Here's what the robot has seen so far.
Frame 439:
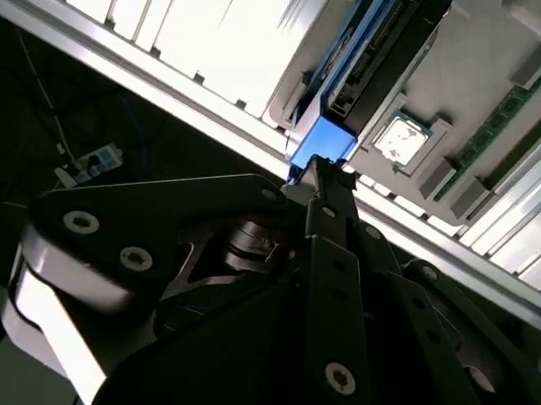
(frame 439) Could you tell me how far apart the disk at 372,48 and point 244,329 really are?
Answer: 136 millimetres.
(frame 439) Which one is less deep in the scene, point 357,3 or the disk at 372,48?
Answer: The disk at 372,48.
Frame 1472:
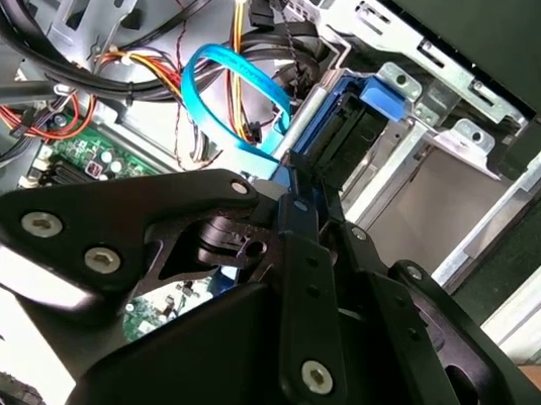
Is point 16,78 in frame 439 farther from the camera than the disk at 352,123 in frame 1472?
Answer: Yep.
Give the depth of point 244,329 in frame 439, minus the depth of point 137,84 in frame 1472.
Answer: -179 millimetres.
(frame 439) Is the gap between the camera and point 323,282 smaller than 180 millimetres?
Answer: Yep.
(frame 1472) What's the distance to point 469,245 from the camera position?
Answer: 153 millimetres.
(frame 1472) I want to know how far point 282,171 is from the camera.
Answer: 147 millimetres.
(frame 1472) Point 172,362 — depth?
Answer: 63 millimetres.
